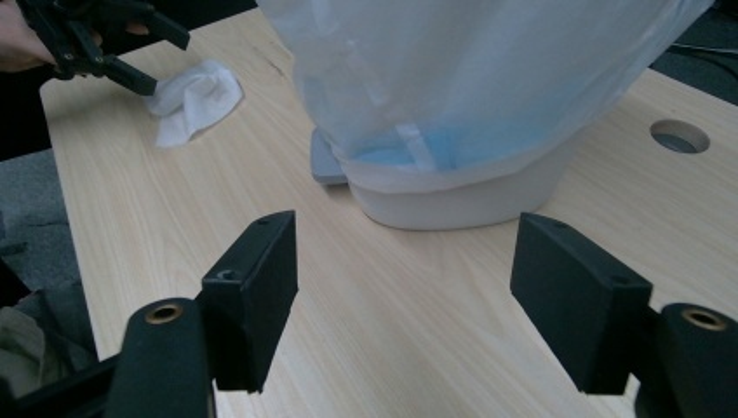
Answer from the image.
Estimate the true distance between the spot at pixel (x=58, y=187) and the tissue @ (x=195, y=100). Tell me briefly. Roughly 49.6 inches.
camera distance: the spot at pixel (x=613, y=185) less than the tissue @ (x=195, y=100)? Yes.
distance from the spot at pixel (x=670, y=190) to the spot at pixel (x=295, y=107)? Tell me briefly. Roughly 14.6 inches in a straight line.
